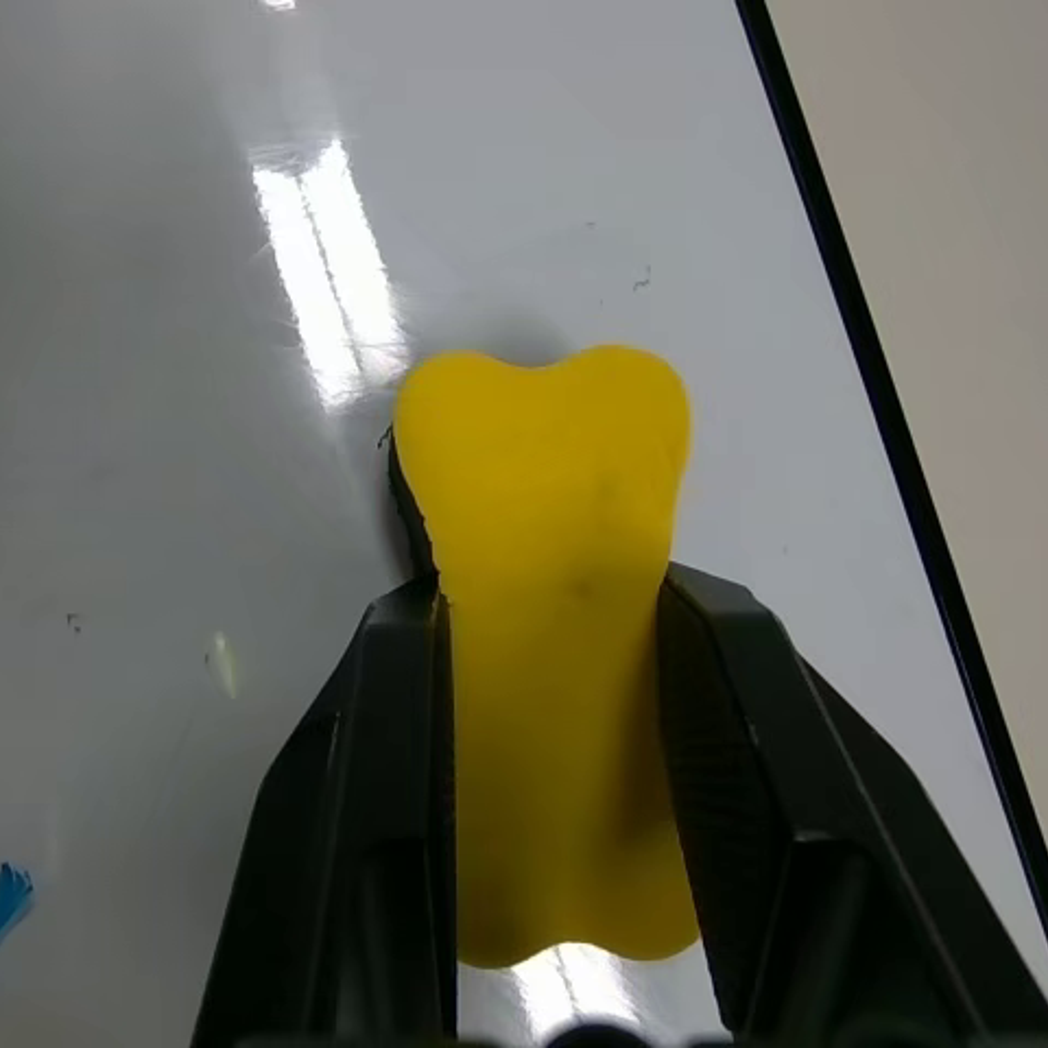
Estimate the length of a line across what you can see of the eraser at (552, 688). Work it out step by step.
Real size ≈ 6.0 cm
Edge pixels: (539, 368), (564, 942)
Size in the image = √((564 − 539)² + (942 − 368)²) = 575 px
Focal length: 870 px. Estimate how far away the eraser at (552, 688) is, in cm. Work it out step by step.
Distance from the camera = focal length × real size ÷ size in the image = 870 × 6.0 ÷ 575 = 9.1 cm
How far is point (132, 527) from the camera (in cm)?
11.1
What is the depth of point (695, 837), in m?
0.080
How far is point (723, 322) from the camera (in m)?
0.125
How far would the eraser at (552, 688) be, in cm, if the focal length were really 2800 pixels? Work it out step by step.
Distance from the camera = focal length × real size ÷ size in the image = 2800 × 6.0 ÷ 575 = 29.2 cm
